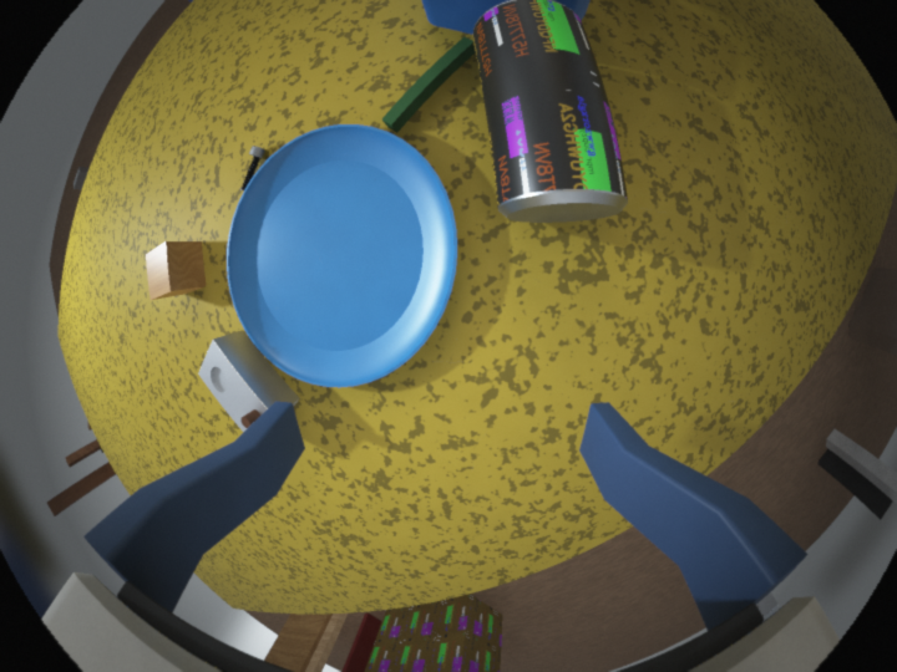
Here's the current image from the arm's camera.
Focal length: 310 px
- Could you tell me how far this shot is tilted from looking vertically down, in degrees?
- 15°
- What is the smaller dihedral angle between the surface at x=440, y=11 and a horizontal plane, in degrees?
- 90°
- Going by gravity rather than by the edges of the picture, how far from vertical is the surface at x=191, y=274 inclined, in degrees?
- 0°
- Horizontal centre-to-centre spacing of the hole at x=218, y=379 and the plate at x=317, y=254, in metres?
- 0.13 m
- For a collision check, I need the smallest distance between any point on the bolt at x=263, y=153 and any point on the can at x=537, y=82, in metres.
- 0.16 m
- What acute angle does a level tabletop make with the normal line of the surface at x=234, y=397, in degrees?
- 90°
